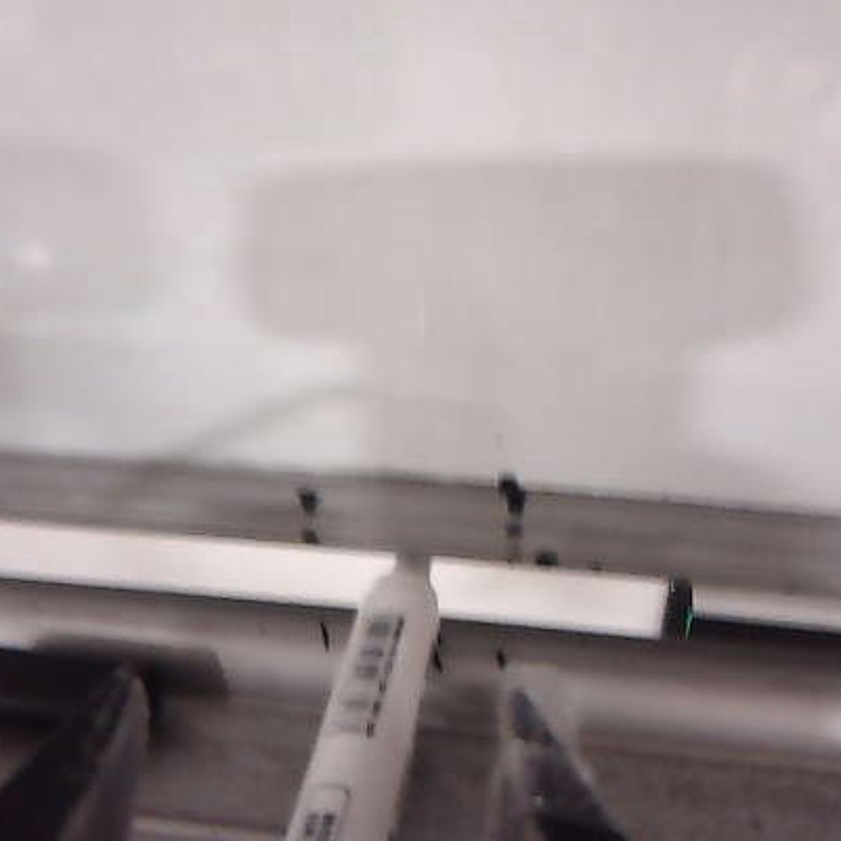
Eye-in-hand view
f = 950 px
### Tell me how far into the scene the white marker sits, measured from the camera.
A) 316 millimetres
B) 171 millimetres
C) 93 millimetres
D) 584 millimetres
B

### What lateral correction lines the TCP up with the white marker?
Right by 6 millimetres.

